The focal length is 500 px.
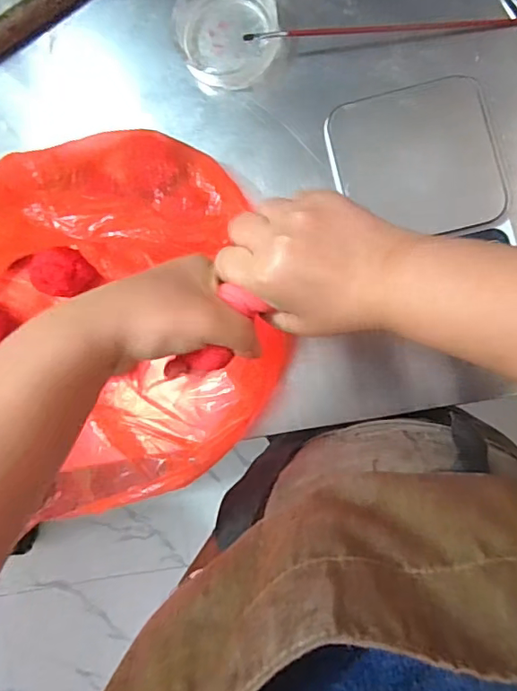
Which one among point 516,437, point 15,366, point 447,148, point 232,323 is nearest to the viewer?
point 15,366

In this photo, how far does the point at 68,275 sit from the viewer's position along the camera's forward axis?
49.7 cm

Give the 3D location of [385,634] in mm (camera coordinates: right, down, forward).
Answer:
(35, 78, 144)

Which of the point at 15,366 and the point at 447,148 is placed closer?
the point at 15,366

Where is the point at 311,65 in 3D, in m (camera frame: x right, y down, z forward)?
(0.053, -0.283, 0.477)

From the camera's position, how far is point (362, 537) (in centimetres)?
19.7

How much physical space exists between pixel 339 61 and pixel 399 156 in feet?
0.43

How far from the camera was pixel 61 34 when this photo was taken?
53.1 cm

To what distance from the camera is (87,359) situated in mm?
267

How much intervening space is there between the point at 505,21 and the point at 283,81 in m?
0.22

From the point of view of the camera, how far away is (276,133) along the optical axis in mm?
496

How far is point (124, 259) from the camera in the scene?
1.399 feet

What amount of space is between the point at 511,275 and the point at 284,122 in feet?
1.11

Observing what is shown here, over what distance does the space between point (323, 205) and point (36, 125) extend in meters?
0.42

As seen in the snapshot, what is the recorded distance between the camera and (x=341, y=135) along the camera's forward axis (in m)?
0.45

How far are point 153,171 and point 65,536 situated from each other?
1.33m

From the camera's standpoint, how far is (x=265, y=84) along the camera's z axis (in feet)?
1.61

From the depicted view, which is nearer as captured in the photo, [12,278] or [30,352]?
[30,352]

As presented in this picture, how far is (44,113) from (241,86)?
8.71 inches

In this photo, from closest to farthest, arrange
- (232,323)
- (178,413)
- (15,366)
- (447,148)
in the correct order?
(15,366) → (232,323) → (447,148) → (178,413)

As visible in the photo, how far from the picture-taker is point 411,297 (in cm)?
26.3

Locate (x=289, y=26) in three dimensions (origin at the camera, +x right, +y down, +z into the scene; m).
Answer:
(0.032, -0.328, 0.484)

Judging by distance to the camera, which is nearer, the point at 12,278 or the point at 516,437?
the point at 12,278
